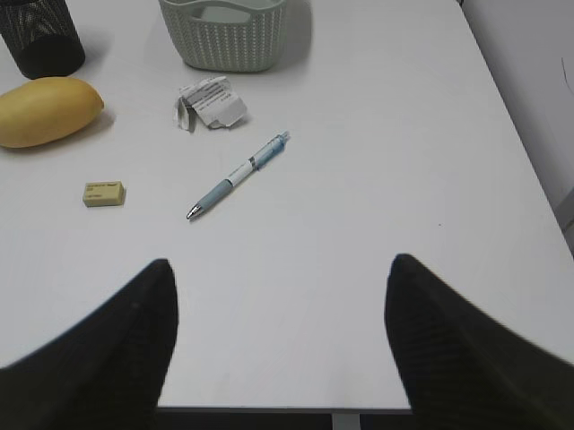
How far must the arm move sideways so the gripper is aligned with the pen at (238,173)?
1.6 inches to the left
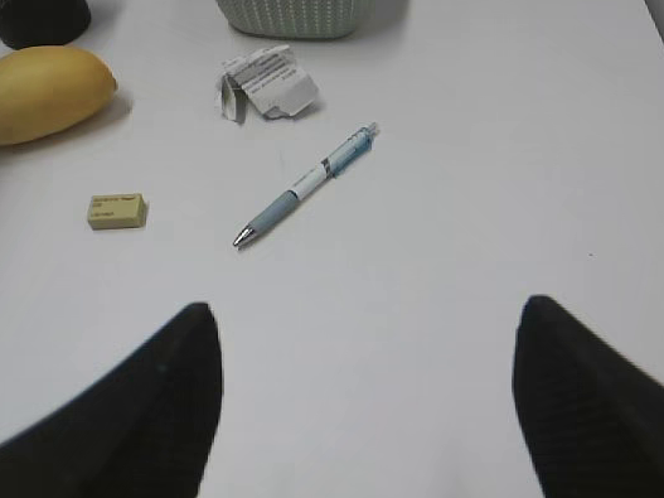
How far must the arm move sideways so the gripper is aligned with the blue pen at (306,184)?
1.6 inches to the left
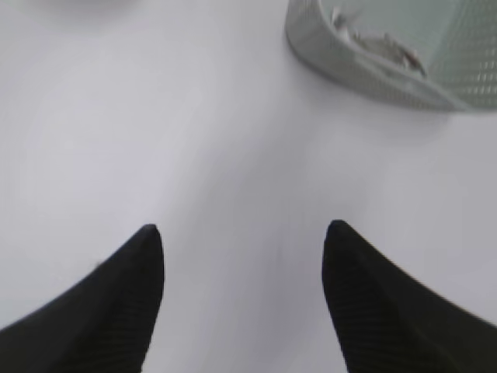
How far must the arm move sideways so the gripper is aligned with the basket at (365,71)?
2.8 inches to the right
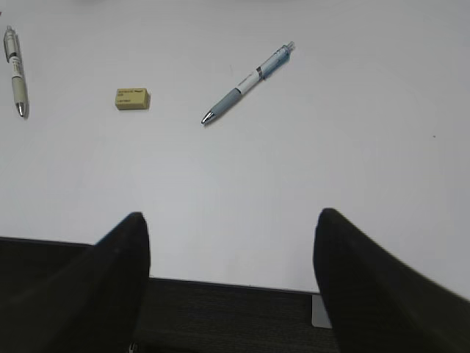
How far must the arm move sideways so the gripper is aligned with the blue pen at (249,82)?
0.9 inches to the right
